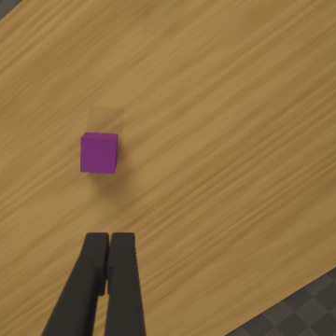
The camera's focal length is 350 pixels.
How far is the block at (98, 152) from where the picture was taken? 21.7 cm.
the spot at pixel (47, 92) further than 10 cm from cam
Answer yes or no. Yes.
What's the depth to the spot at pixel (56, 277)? 26.0 cm.
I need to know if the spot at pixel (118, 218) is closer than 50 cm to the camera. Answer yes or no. Yes.
